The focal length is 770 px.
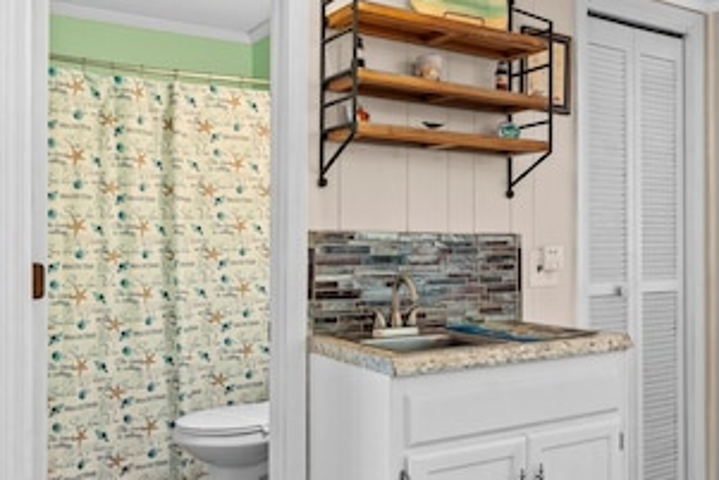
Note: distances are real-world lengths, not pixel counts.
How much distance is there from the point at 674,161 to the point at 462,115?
1188 millimetres

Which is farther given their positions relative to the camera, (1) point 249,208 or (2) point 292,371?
(1) point 249,208

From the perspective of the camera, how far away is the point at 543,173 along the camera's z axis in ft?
9.12

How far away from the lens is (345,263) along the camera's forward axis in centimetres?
236

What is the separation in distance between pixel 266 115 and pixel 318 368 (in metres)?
2.01

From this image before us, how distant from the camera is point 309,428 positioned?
2.28 metres

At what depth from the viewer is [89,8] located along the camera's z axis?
394cm

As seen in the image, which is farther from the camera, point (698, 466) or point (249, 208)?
point (249, 208)

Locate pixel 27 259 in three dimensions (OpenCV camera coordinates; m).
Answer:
(-0.80, 0.05, 1.97)

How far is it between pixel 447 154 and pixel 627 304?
1.11 metres

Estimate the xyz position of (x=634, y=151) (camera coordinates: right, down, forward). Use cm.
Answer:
(114, -37, 311)

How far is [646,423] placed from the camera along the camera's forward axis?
3138mm

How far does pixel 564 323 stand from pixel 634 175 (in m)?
0.75

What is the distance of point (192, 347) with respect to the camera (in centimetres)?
380

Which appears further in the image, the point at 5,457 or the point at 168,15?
the point at 168,15

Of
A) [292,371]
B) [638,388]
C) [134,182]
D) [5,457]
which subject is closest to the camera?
[5,457]

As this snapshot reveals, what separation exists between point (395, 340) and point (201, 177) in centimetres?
182

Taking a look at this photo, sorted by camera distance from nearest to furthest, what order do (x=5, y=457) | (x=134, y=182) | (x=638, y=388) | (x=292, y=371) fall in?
(x=5, y=457), (x=292, y=371), (x=638, y=388), (x=134, y=182)

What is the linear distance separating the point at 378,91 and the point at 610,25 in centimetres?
124

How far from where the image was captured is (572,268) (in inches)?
112

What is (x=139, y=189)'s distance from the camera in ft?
12.2

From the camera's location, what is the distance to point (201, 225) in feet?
12.6

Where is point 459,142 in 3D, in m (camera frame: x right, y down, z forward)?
(0.32, -0.31, 2.39)
